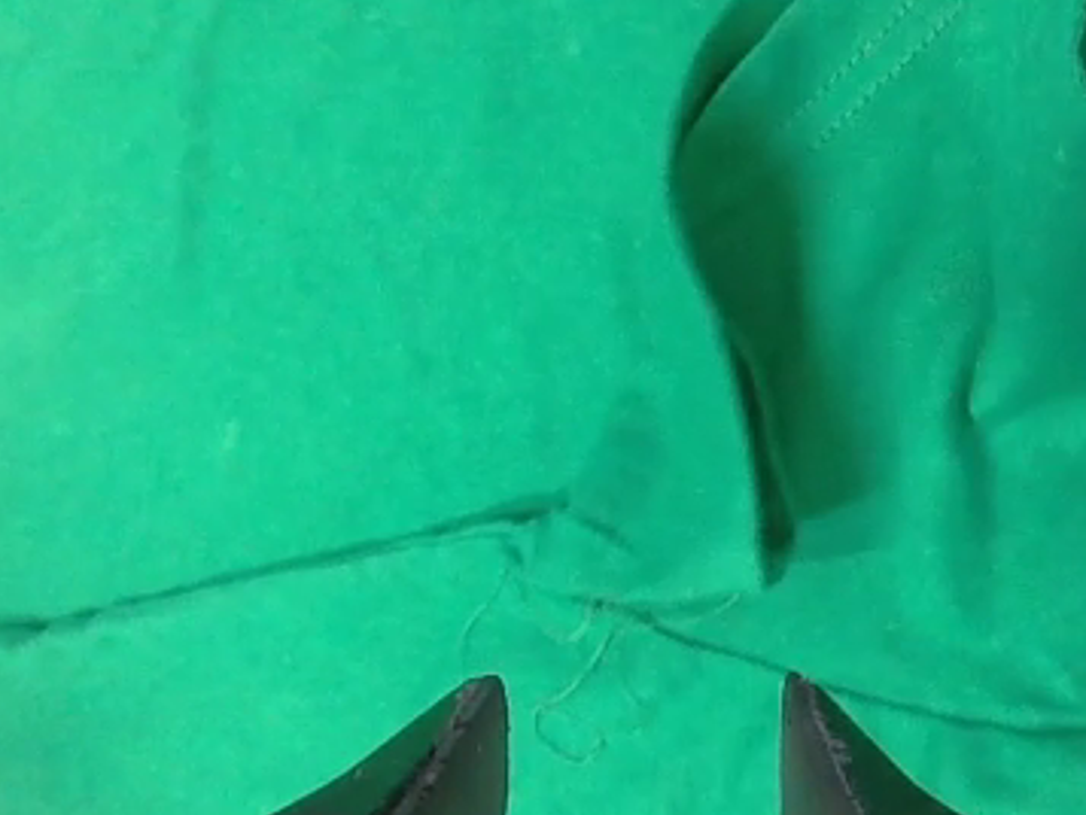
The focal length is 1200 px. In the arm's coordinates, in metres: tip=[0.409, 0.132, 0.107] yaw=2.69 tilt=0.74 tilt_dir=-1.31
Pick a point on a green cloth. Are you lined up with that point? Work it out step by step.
Green cloth: at (281, 287)
Spot straight below the gripper: (911, 522)
Gap right in the image ~ -0.161 m
Gap up in the image ~ 0.035 m
Image right, in the arm's axes = (cos(yaw), sin(yaw)) = (cos(2.69), sin(2.69)) = (-0.900, 0.436)
Image up, in the arm's axes = (-sin(yaw), cos(yaw)) = (-0.436, -0.900)
Move = gap right * image right + gap up * image up = -0.161 * (-0.900, 0.436) + 0.035 * (-0.436, -0.900) = (0.130, -0.102) m
Target = tip + move = (0.409, 0.132) + (0.130, -0.102) = (0.539, 0.030) m
Length of the move = sqrt(0.130**2 + (-0.102)**2) = 0.165 m
Lined up (within 0.02 m)? 0.165 >= 0.02, so no
